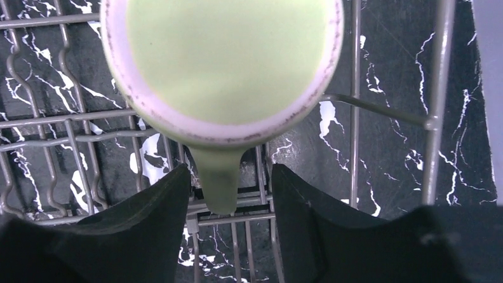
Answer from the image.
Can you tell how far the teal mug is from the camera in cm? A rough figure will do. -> 8 cm
